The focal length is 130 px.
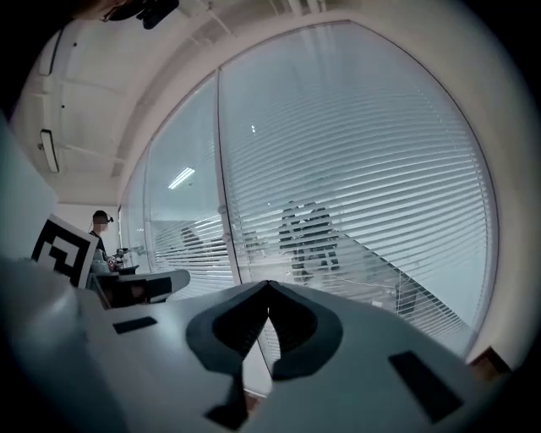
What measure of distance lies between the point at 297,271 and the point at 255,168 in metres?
0.374

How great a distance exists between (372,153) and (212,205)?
617 mm

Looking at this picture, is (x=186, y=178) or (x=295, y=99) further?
(x=186, y=178)

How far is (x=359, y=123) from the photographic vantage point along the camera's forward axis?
0.305 metres

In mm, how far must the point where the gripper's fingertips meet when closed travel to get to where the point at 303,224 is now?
279

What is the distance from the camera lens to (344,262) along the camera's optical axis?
0.317 metres

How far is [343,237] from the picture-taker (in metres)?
0.323

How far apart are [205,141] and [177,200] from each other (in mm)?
373

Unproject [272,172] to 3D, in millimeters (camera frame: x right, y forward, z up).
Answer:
(7, 417, 152)

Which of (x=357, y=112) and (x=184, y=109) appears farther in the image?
(x=184, y=109)

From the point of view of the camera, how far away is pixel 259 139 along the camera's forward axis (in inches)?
17.45

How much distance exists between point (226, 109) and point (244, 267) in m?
0.757

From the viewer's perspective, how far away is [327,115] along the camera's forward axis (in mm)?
344

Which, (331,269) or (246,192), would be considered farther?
(246,192)

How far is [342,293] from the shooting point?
0.308 m

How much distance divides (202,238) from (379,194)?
697 millimetres

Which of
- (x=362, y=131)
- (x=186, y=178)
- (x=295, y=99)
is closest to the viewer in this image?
(x=362, y=131)

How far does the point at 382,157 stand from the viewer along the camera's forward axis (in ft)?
0.929

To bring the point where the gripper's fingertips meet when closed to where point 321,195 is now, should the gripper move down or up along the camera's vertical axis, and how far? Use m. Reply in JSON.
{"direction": "up", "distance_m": 0.114}

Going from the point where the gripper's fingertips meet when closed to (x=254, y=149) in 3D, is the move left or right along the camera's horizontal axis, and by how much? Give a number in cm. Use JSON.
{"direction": "left", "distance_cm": 5.2}

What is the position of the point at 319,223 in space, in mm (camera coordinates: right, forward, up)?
(140, 346, -19)

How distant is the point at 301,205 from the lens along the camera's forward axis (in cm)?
37.5

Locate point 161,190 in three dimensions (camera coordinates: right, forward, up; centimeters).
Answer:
(-79.7, 76.1, 19.3)

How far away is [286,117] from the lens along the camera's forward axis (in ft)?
1.315

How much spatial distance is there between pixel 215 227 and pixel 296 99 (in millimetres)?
617

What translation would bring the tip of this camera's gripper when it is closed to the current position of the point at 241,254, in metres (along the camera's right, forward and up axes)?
(-0.101, 0.350, -0.085)

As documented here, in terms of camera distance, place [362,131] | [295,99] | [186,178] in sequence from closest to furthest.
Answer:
1. [362,131]
2. [295,99]
3. [186,178]
